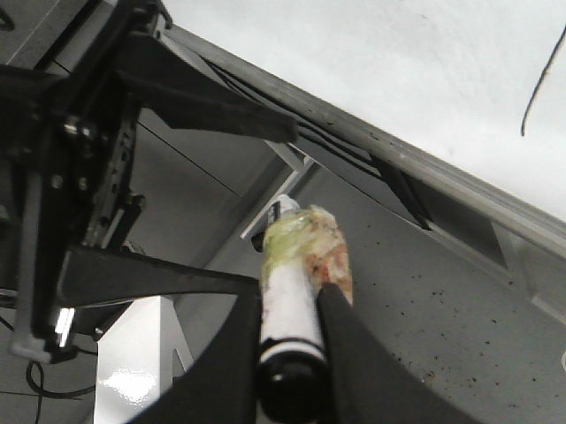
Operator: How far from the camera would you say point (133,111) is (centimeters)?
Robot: Point (133,111) sits about 22 cm away.
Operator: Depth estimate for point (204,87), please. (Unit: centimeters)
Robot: Depth: 18 cm.
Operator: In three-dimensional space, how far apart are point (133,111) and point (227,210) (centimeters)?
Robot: Around 118 cm, point to point.
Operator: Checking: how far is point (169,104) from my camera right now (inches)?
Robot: About 8 in from the camera.
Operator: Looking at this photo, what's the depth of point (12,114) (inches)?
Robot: 6 in, roughly.
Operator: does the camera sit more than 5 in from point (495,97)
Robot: yes
